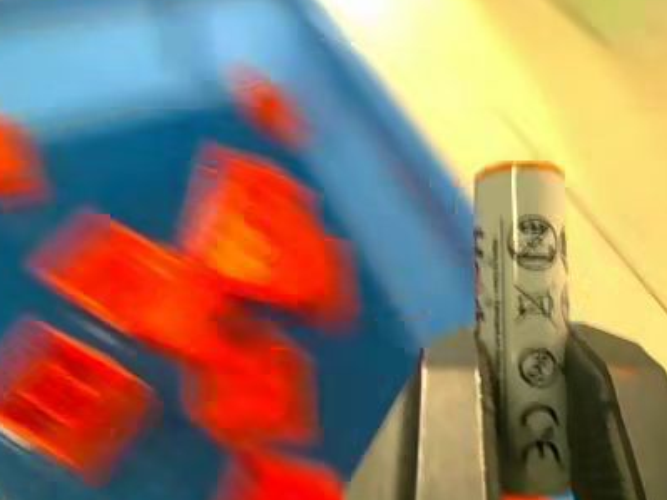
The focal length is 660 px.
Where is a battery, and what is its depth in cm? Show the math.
Pixel: (522, 251)
Endpoints: (518, 162), (527, 493)
Size in pixels = √((527 - 518)² + (493 - 162)²) = 331 px
Actual size ≈ 4.8 cm
Depth = focal length · actual size / size in pixels = 660 · 4.8 / 331 = 9.6 cm
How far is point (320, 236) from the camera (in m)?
0.235
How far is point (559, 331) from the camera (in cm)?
9.2
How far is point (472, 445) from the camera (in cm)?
6.8
